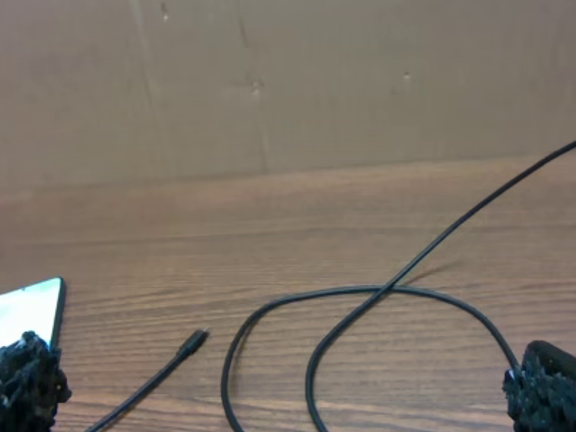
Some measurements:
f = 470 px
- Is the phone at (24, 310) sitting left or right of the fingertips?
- Pretty sure it's left.
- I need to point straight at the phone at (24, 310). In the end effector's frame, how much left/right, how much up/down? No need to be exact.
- It's 25 cm left and 21 cm down in the gripper's frame.
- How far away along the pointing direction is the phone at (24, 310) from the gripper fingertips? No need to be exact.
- About 27 cm along the axis.
